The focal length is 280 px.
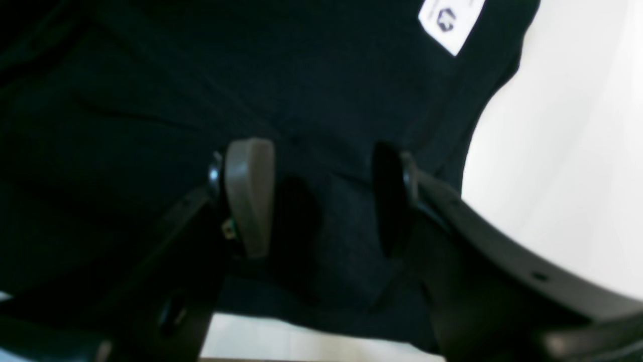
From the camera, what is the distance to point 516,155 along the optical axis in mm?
186

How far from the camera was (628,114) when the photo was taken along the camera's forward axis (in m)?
0.206

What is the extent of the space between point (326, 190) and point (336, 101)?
0.153 ft

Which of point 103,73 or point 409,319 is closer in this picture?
point 103,73

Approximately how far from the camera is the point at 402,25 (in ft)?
0.512

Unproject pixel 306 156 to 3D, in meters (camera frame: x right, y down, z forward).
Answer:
(-0.008, -0.013, 0.141)

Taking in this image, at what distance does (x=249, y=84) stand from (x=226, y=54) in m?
0.017

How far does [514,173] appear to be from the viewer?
0.187 meters

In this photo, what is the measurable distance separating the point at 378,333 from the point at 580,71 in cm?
22.5

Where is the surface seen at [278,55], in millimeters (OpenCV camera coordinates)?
(-22, -62, 136)

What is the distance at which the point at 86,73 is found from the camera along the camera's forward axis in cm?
12.0

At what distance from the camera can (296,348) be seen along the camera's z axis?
16.6 centimetres

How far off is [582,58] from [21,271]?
0.346 meters

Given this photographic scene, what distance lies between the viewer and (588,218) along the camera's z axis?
20.7 cm

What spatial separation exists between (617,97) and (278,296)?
0.912ft

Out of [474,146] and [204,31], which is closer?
[204,31]

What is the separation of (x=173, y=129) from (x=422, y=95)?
13.0 centimetres

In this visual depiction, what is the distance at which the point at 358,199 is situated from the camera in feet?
0.477

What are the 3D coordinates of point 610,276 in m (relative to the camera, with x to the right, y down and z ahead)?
(0.235, 0.077, 0.220)

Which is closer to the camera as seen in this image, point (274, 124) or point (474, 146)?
point (274, 124)

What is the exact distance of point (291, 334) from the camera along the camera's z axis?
0.536 ft
